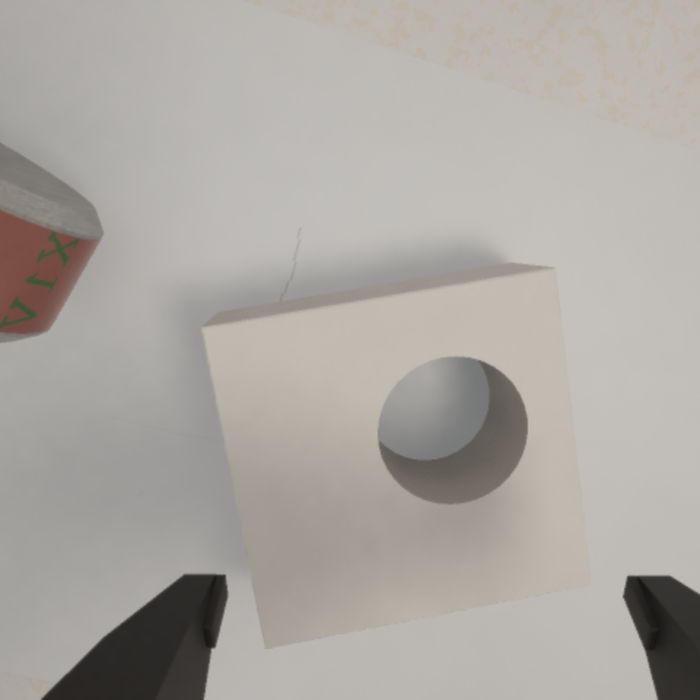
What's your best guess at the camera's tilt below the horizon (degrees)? ~80 degrees
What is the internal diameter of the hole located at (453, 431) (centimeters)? ~4.0 cm
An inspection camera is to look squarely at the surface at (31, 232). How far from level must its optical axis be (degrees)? ~30 degrees
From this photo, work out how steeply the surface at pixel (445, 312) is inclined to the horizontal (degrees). ~0 degrees
